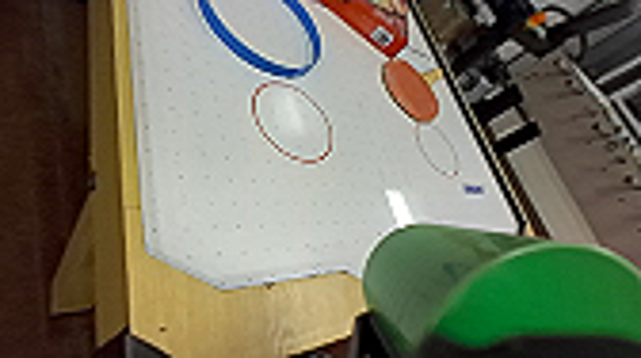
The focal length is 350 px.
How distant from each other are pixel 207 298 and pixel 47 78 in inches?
49.10

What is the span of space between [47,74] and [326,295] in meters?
1.278

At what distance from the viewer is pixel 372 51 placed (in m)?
0.710

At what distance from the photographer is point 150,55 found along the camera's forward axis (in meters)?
0.347

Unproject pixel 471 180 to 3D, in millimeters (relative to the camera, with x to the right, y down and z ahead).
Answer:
(323, 4, 740)

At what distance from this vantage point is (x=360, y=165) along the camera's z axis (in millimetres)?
490

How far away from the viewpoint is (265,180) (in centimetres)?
36.8

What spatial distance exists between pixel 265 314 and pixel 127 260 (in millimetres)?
113

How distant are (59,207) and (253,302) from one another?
3.177 ft

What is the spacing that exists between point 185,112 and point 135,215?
125mm

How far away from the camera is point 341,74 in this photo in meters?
0.578

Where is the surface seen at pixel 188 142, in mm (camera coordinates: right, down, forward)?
(-125, -34, 328)

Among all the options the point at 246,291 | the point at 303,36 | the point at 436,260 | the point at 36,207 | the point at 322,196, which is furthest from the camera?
the point at 36,207

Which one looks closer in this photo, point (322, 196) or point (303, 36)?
point (322, 196)

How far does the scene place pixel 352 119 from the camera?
1.744ft

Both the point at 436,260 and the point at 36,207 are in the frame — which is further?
the point at 36,207

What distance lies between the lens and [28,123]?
1.025 m

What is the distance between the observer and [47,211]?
95.0cm

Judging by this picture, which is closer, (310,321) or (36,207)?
(310,321)

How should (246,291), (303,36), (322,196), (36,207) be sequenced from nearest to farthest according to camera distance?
(246,291) → (322,196) → (303,36) → (36,207)

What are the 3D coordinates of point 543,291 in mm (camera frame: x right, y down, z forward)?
(80, 40, 123)

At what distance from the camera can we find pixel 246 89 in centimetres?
41.6

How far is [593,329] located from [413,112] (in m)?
0.608
